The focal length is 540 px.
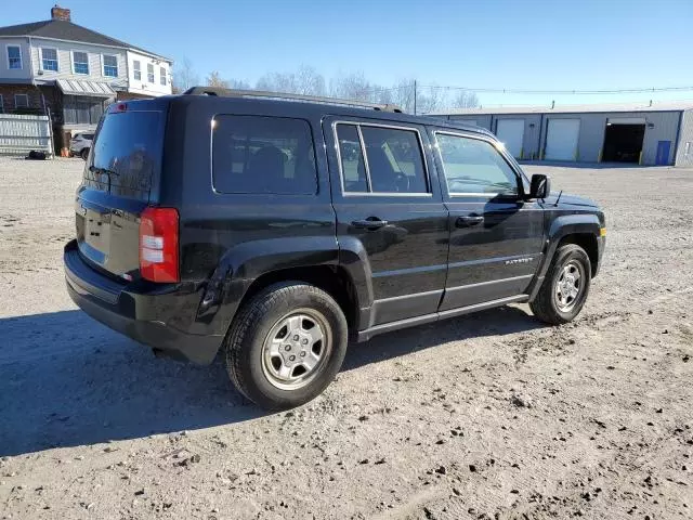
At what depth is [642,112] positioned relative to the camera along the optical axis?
46.1 m

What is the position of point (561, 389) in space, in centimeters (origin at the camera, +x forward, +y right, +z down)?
(418, 167, 101)

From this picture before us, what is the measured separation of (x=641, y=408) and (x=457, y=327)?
1.96 m

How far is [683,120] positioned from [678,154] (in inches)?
110

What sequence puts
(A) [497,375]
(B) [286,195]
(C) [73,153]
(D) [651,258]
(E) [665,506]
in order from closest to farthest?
(E) [665,506], (B) [286,195], (A) [497,375], (D) [651,258], (C) [73,153]

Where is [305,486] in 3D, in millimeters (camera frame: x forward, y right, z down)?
(2916, -220, 1231)

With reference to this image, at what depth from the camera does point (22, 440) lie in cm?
325

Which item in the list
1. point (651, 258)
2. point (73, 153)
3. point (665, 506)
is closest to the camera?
point (665, 506)

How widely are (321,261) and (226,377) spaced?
131 centimetres

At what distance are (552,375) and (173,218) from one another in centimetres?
324

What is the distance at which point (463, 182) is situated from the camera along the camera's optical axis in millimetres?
4703

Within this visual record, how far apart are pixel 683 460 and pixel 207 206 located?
3266mm

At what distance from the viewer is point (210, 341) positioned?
3.37 meters

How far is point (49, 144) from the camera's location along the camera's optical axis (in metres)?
30.9

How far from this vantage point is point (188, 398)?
3855 millimetres

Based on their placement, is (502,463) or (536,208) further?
(536,208)

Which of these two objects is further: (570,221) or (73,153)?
(73,153)

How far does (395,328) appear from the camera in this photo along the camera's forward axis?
4.29m

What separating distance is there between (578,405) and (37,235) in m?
8.70

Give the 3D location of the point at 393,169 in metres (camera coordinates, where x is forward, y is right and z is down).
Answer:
(4.20, 0.37, -0.71)

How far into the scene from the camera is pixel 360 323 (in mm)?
4027

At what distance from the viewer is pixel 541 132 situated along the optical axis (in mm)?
50875

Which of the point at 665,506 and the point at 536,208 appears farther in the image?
the point at 536,208
